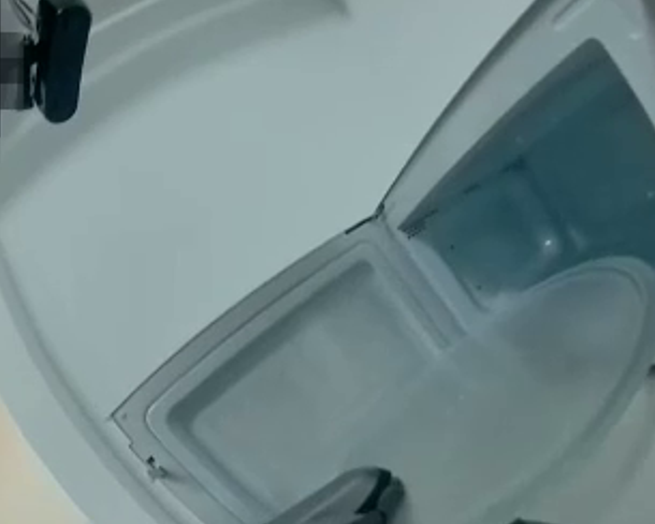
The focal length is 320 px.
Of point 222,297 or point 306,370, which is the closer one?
point 306,370

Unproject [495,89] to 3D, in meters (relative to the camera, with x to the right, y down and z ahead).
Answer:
(0.091, -0.111, 0.178)

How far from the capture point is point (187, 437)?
0.932ft

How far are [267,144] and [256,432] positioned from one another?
21.26 inches

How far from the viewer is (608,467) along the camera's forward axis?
4.77 inches

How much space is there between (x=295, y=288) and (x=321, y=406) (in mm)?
122

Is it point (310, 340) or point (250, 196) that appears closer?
point (310, 340)

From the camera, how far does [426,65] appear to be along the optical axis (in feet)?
2.181

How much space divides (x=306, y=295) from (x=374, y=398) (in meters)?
0.130

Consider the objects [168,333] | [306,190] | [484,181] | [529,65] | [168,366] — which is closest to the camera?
[529,65]

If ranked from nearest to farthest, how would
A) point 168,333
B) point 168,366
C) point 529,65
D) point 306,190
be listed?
point 529,65, point 168,366, point 168,333, point 306,190

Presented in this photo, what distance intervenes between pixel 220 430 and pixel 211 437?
0.010 metres

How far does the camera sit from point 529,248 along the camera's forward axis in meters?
0.421

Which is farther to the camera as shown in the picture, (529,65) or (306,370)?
(306,370)

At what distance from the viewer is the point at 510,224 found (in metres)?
0.426

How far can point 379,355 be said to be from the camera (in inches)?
13.43

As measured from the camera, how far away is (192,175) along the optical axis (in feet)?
2.119

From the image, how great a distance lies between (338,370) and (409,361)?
0.081 m

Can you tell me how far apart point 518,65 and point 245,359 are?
1.033 ft

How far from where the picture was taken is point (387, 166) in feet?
2.222

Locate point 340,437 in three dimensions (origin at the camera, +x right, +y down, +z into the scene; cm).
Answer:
(0.5, 17.7, 30.6)

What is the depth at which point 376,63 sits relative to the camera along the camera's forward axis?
766 mm

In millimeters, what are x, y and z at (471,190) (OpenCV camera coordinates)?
(180, -102, 406)
